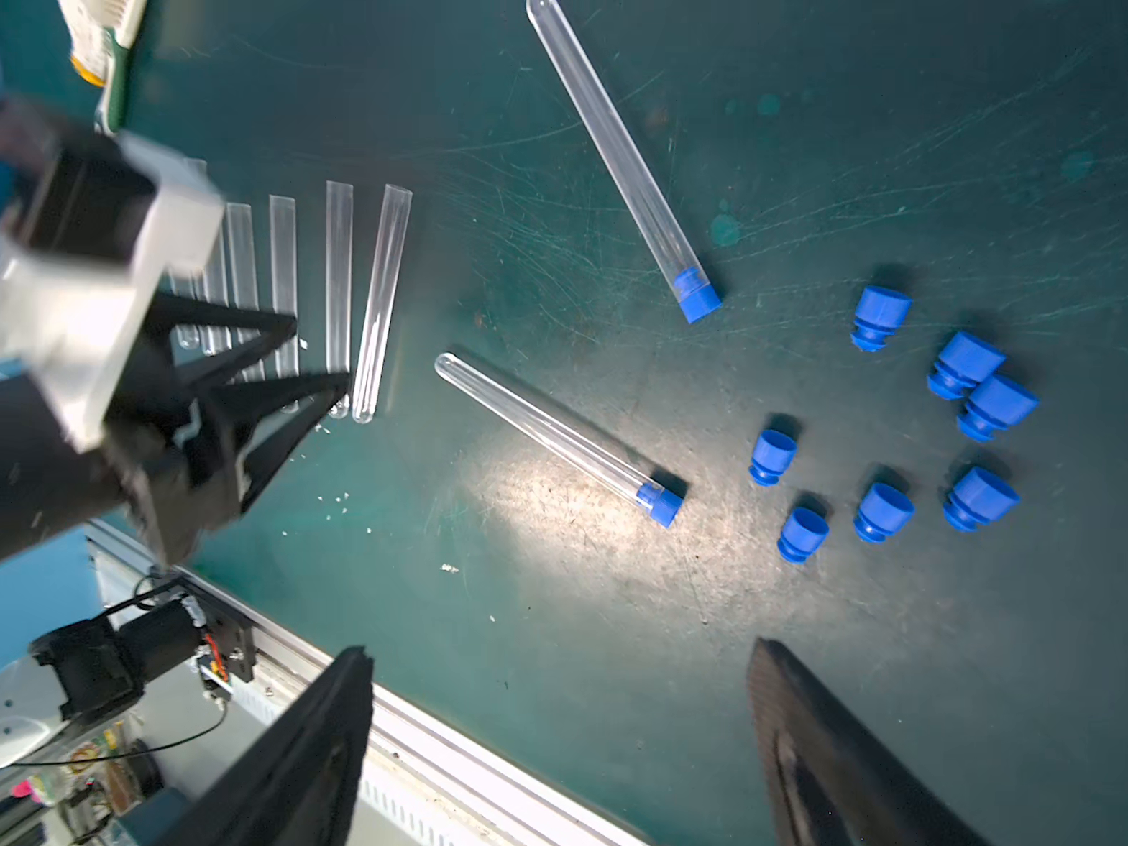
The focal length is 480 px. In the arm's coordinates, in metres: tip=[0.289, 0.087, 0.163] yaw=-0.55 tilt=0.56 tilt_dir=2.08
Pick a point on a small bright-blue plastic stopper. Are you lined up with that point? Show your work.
Small bright-blue plastic stopper: pixel (773, 453)
Where the gripper would land: (712, 458)
Error right in the image ≈ 0.027 m
Error up in the image ≈ 0.010 m
Image right, in the arm's axes = (cos(yaw), sin(yaw)) = (cos(-0.55), sin(-0.55)) = (0.853, -0.523)
Image up, in the arm's axes = (-sin(yaw), cos(yaw)) = (0.523, 0.853)
Move = error right · image right + error up · image up = 0.027 · (0.853, -0.523) + 0.010 · (0.523, 0.853) = (0.028, -0.006) m
Goal = tip + move = (0.289, 0.087) + (0.028, -0.006) = (0.317, 0.081) m
Length of the move = √(0.028² + (-0.006)²) = 0.029 m
Lined up (within 0.02 m)? 0.029 ≥ 0.02, so no
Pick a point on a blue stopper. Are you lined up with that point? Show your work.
Blue stopper: pixel (969, 357)
Where the gripper would land: (712, 458)
Error right in the image ≈ 0.085 m
Error up in the image ≈ 0.051 m
Image right, in the arm's axes = (cos(yaw), sin(yaw)) = (cos(-0.55), sin(-0.55)) = (0.853, -0.523)
Image up, in the arm's axes = (-sin(yaw), cos(yaw)) = (0.523, 0.853)
Move = error right · image right + error up · image up = 0.085 · (0.853, -0.523) + 0.051 · (0.523, 0.853) = (0.099, -0.001) m
Goal = tip + move = (0.289, 0.087) + (0.099, -0.001) = (0.388, 0.086) m
Length of the move = √(0.099² + (-0.001)²) = 0.099 m
Lined up (within 0.02 m)? 0.099 ≥ 0.02, so no
